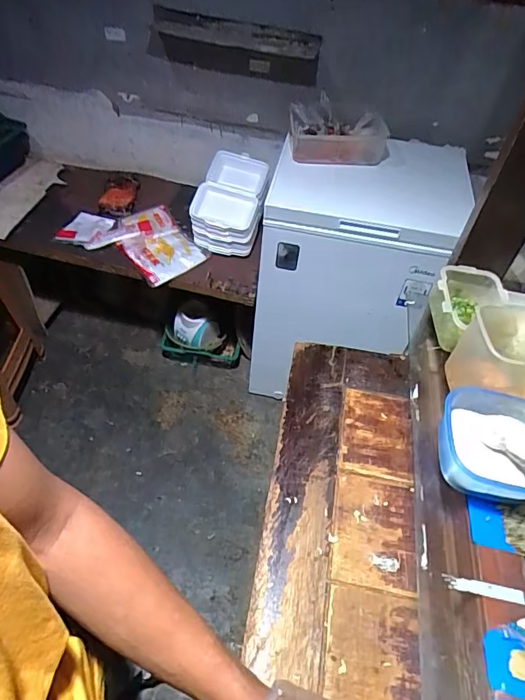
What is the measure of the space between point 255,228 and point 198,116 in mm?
504

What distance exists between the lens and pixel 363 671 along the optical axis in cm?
52.2

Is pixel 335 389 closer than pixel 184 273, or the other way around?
pixel 335 389

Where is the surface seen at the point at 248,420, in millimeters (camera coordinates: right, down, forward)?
(-53, 267, 1767)

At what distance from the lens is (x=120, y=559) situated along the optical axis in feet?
1.353

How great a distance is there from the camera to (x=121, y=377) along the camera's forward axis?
5.902 feet

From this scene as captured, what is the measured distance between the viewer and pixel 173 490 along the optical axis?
1.555 m

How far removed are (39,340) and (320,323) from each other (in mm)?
1112

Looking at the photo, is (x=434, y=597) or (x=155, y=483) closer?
(x=434, y=597)

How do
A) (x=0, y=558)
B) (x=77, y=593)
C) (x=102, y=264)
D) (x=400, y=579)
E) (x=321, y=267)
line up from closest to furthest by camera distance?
(x=0, y=558) → (x=77, y=593) → (x=400, y=579) → (x=321, y=267) → (x=102, y=264)

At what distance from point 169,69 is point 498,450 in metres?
1.488

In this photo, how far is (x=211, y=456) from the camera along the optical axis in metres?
1.658

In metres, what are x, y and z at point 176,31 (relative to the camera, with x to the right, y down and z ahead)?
(-0.246, -0.912, 1.338)

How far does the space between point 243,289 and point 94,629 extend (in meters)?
1.166

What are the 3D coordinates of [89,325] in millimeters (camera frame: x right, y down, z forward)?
(-740, -106, 1996)

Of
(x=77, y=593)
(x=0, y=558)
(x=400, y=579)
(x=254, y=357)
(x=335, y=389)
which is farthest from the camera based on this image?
(x=254, y=357)

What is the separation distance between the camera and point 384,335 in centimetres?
147.6

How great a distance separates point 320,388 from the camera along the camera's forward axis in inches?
30.83

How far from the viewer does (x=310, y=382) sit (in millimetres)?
790

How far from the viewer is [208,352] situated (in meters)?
1.797

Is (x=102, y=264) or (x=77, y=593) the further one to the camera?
(x=102, y=264)

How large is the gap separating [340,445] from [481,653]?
32.6 cm

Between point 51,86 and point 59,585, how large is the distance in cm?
172.9
